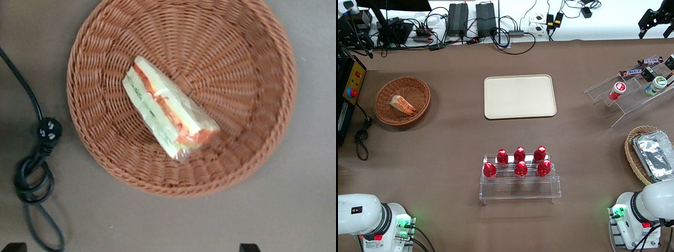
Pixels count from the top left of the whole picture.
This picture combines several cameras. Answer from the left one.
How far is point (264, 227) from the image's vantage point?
0.562m

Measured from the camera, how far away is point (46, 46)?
50.8 centimetres

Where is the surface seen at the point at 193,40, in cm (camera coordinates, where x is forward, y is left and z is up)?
(48.2, -3.3, 11.4)

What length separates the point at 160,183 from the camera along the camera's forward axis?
0.500 metres

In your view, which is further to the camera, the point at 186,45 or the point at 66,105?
the point at 66,105

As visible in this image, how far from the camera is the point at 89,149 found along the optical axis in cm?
48.4

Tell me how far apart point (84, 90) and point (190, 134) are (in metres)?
0.168

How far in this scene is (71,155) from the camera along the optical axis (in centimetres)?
54.6

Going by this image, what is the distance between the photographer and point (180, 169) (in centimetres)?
51.6

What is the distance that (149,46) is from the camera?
0.488 meters

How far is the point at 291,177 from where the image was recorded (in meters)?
0.541

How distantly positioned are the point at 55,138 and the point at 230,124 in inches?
9.94

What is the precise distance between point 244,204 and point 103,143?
0.773ft

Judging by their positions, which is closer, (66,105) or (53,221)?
(66,105)

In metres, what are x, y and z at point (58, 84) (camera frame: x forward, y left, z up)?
(0.521, 0.159, 0.060)

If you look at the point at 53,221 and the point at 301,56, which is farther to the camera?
the point at 53,221

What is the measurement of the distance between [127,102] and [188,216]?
0.671 feet
